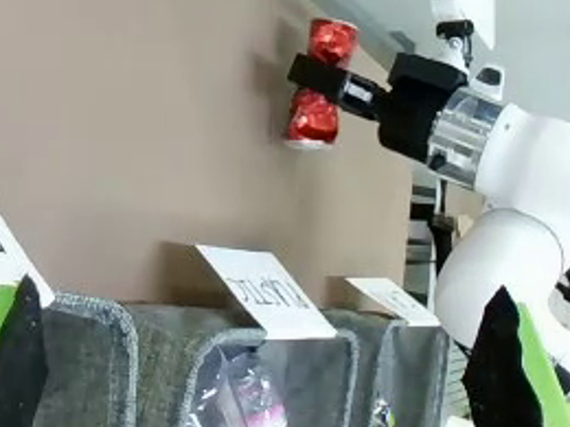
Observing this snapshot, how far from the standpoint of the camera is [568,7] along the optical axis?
3697 mm

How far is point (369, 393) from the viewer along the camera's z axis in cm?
80.0

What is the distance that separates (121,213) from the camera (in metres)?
0.580

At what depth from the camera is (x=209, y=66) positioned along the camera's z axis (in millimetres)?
678

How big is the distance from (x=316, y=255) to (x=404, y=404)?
11.90 inches

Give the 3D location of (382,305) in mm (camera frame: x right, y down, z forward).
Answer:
(111, 105, 894)

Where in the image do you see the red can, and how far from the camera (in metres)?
(314,121), 0.759 metres

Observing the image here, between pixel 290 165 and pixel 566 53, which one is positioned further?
pixel 566 53

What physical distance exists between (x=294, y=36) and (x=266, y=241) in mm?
219

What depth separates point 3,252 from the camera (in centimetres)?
38.5

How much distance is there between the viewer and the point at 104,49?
1.799 ft

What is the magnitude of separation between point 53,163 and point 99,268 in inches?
3.56

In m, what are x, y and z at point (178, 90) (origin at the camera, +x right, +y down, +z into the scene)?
(-0.086, -0.100, 0.638)

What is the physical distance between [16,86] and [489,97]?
1.386 feet

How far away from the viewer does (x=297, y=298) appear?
0.671m

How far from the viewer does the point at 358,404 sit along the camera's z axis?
0.800 meters
